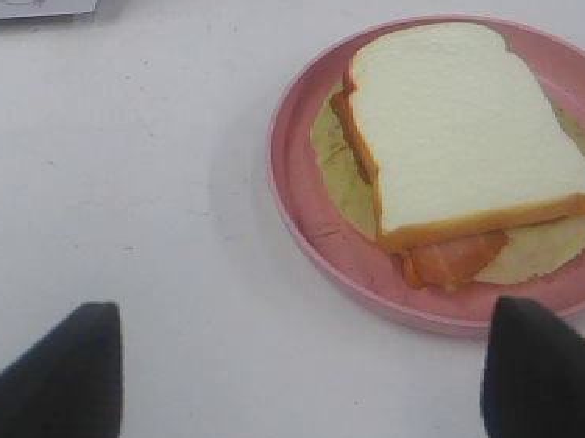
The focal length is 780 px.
> gap between jaw tips and the sandwich seen at (x=467, y=147)? In cm, please. Tell me briefly.
28.0 centimetres.
